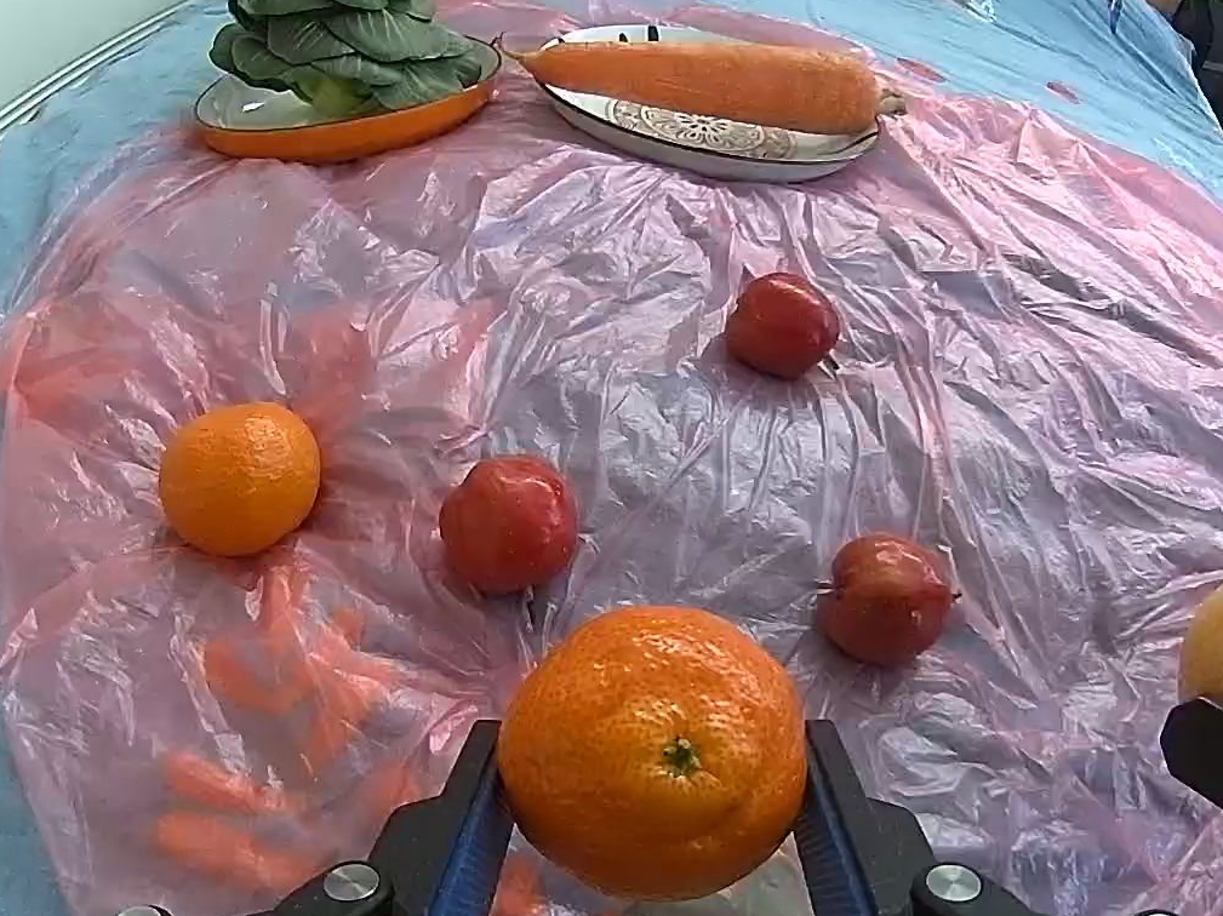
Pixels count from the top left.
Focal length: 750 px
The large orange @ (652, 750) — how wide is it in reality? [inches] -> Roughly 1.6 in.
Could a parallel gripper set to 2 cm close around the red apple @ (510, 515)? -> No.
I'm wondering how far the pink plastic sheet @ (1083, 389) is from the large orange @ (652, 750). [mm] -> Roughly 247 mm.
